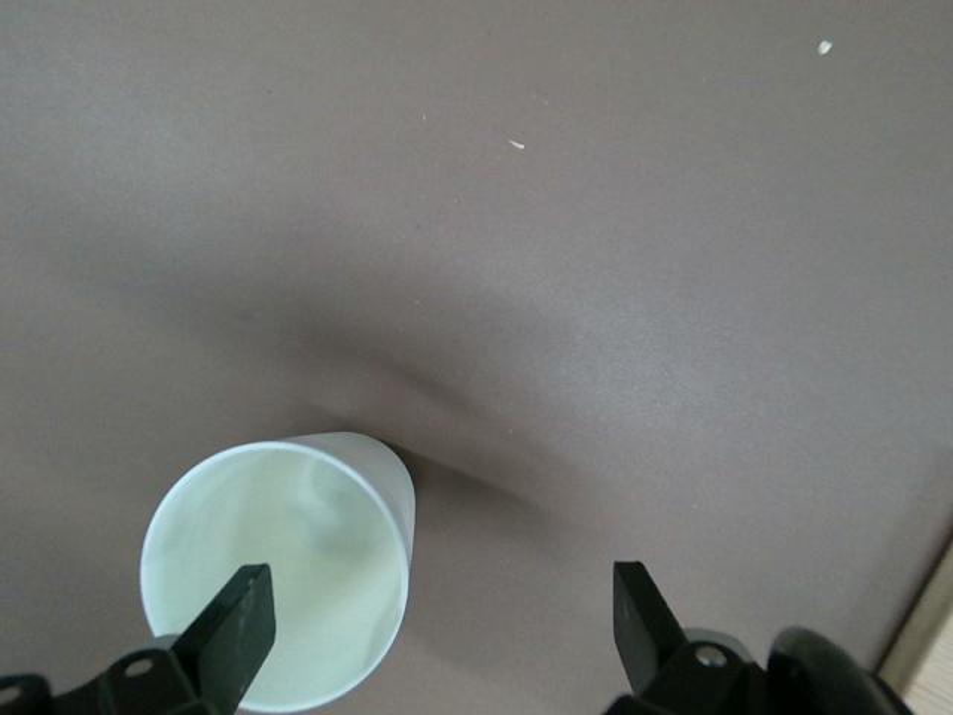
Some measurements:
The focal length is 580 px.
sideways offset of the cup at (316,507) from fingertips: 0.055 metres to the left
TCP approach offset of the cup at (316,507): 0.068 metres
